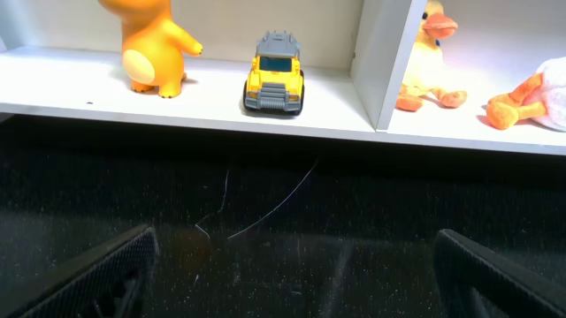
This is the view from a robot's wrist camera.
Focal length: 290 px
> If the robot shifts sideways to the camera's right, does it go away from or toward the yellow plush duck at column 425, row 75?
toward
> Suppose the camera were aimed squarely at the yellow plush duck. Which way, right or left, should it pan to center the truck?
left
